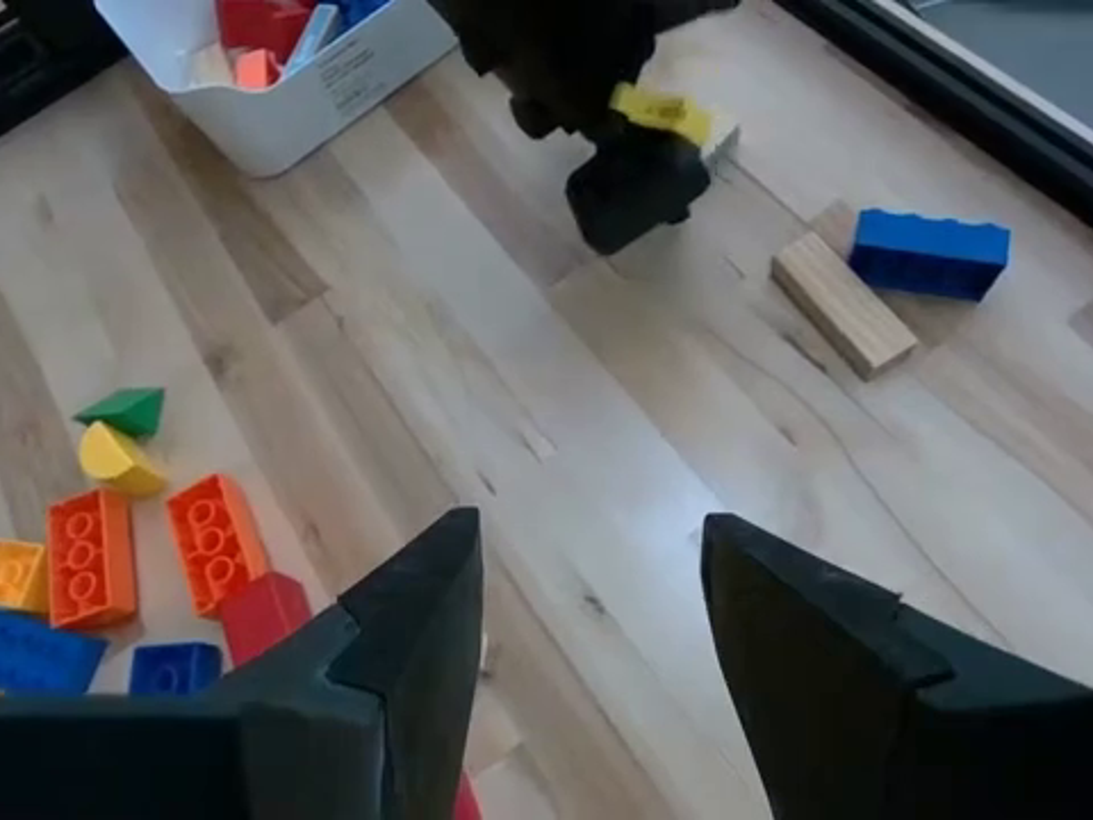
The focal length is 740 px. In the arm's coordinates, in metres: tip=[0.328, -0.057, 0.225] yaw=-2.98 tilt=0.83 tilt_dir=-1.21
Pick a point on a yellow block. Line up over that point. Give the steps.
Yellow block: pixel (10, 584)
Going straight down, the gripper lands at: (665, 693)
Offset right in the image: about -0.313 m
Offset up in the image: about 0.052 m
Image right, in the arm's axes = (cos(yaw), sin(yaw)) = (cos(-2.98), sin(-2.98)) = (-0.987, -0.161)
Image up, in the arm's axes = (-sin(yaw), cos(yaw)) = (0.161, -0.987)
Move = offset right * image right + offset up * image up = -0.313 * (-0.987, -0.161) + 0.052 * (0.161, -0.987) = (0.317, -0.001) m
Goal = tip + move = (0.328, -0.057) + (0.317, -0.001) = (0.645, -0.058) m
Distance to move = sqrt(0.317^2 + (-0.001)^2) = 0.317 m
Lined up to begin with (within 0.02 m)? 0.317 >= 0.02, so no
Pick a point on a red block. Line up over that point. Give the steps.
Red block: pixel (265, 611)
Going straight down, the gripper lands at: (665, 693)
Offset right in the image: about -0.170 m
Offset up in the image: about 0.034 m
Image right, in the arm's axes = (cos(yaw), sin(yaw)) = (cos(-2.98), sin(-2.98)) = (-0.987, -0.161)
Image up, in the arm's axes = (-sin(yaw), cos(yaw)) = (0.161, -0.987)
Move = offset right * image right + offset up * image up = -0.170 * (-0.987, -0.161) + 0.034 * (0.161, -0.987) = (0.173, -0.006) m
Goal = tip + move = (0.328, -0.057) + (0.173, -0.006) = (0.501, -0.063) m
Distance to move = sqrt(0.173^2 + (-0.006)^2) = 0.173 m
Lined up to begin with (within 0.02 m)? 0.173 >= 0.02, so no
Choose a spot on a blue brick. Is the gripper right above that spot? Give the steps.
Blue brick: pixel (30, 659)
Going straight down, the gripper lands at: (665, 693)
Offset right in the image: about -0.291 m
Offset up in the image: about 0.017 m
Image right, in the arm's axes = (cos(yaw), sin(yaw)) = (cos(-2.98), sin(-2.98)) = (-0.987, -0.161)
Image up, in the arm's axes = (-sin(yaw), cos(yaw)) = (0.161, -0.987)
Move = offset right * image right + offset up * image up = -0.291 * (-0.987, -0.161) + 0.017 * (0.161, -0.987) = (0.290, 0.030) m
Goal = tip + move = (0.328, -0.057) + (0.290, 0.030) = (0.618, -0.027) m
Distance to move = sqrt(0.290^2 + 0.030^2) = 0.292 m
Lined up (within 0.02 m)? 0.292 >= 0.02, so no
